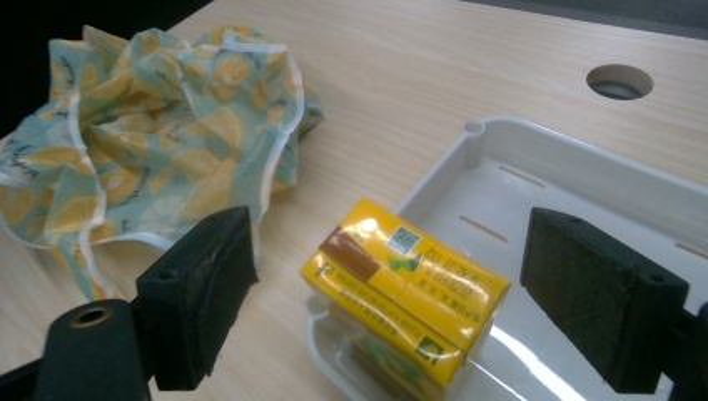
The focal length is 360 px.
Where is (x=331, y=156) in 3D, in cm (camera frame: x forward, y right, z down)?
(31.9, -1.9, -3.9)

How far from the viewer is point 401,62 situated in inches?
14.94

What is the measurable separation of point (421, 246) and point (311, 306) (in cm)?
9.6

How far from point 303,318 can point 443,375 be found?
0.482 ft

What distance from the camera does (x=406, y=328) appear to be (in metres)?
0.116

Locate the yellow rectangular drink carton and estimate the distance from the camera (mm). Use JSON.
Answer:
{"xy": [406, 289], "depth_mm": 122}

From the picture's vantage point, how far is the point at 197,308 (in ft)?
0.223

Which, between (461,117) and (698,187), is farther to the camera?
(461,117)

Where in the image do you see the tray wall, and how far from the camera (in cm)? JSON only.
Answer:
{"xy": [434, 179], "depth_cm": 24.6}

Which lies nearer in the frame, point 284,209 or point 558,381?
point 558,381

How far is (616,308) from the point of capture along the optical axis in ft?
0.224

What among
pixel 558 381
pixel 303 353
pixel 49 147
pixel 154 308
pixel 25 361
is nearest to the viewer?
pixel 154 308

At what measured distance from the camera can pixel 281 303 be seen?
24.8cm

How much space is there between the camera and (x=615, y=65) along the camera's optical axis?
12.81 inches

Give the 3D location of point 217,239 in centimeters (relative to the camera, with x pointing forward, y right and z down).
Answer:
(7.8, -2.9, 0.8)

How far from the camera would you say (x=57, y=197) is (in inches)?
10.92

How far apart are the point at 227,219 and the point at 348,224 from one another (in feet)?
0.199

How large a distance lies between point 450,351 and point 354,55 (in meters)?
0.358

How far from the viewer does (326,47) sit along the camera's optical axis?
0.422 metres
